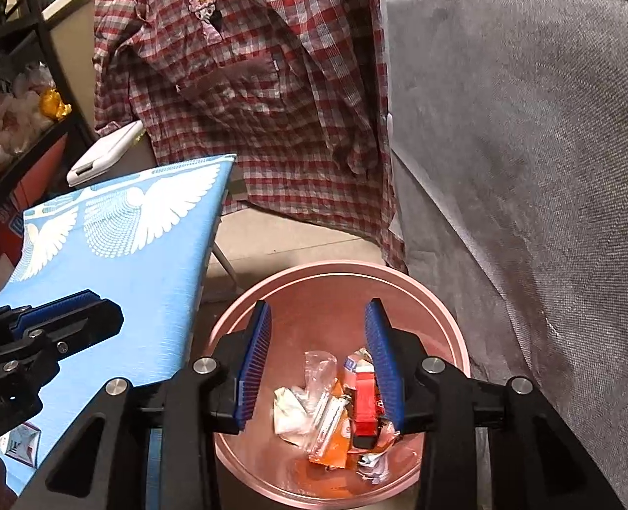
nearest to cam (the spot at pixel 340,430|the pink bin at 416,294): the pink bin at 416,294
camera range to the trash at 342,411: 37.8 centimeters
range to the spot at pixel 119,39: 49.2 centimeters
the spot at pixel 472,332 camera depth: 22.9 centimeters
